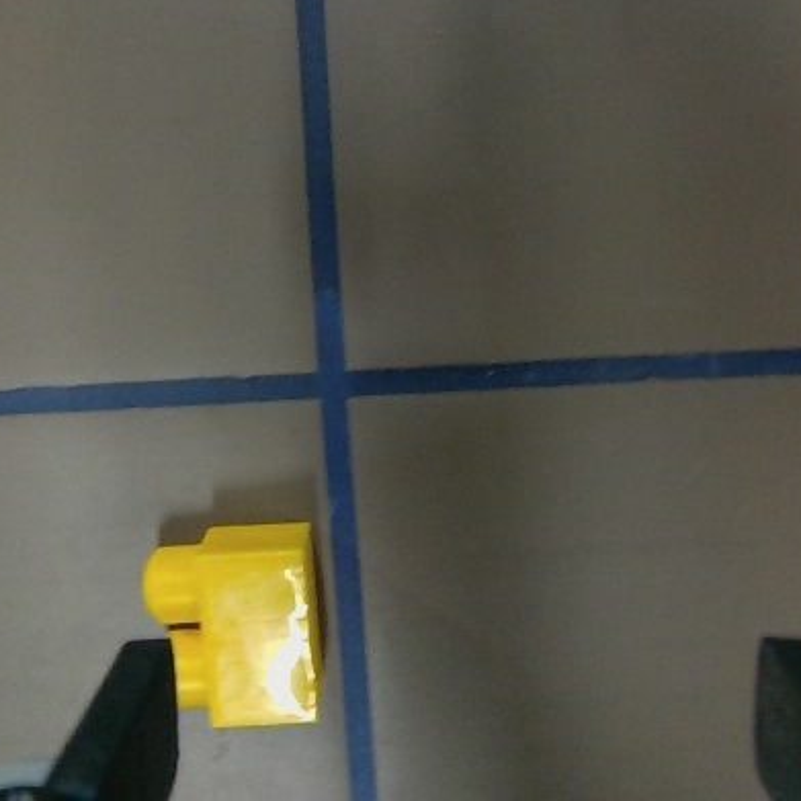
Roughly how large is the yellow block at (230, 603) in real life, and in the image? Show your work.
Real size ≈ 6.8 cm
Opposite edges: (226, 526), (238, 727)
Apparent size = √((238 − 226)² + (727 − 526)²) = 201 px
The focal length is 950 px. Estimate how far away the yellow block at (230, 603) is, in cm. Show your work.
Depth = focal length × real size ÷ apparent size = 950 × 6.8 ÷ 201 = 32.1 cm
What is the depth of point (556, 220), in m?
0.349
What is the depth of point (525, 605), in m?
0.361
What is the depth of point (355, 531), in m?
0.356
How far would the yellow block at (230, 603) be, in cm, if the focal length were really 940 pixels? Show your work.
Depth = focal length × real size ÷ apparent size = 940 × 6.8 ÷ 201 = 31.8 cm
